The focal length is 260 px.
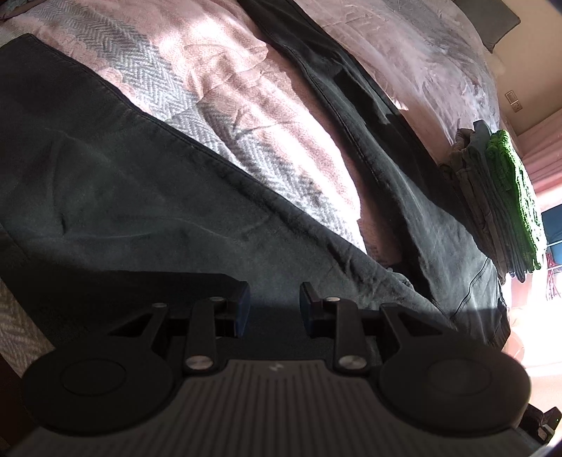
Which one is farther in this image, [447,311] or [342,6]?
[342,6]

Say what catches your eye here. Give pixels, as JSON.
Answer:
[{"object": "green knit", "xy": [520, 196]}]

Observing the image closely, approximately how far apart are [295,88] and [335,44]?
17.0cm

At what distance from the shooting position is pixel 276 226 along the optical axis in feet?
0.69

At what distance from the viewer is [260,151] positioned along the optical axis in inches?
9.99

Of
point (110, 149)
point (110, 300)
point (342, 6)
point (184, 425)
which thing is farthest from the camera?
point (342, 6)

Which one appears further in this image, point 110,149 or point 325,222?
point 325,222

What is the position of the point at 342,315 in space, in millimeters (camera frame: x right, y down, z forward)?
(23, 32, 87)

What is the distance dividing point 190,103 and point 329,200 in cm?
17.9

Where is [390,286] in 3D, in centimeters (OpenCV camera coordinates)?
(10.7, 5.8, 22.6)

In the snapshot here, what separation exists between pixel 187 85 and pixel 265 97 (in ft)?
0.30

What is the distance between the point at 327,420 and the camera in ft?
0.14

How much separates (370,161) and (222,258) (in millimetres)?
213

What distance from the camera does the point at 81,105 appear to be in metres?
0.15

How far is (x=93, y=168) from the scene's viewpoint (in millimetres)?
152

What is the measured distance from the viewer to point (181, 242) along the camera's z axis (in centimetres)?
17.2

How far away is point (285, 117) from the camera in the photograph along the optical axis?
0.28 m

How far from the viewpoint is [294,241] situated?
0.21 metres
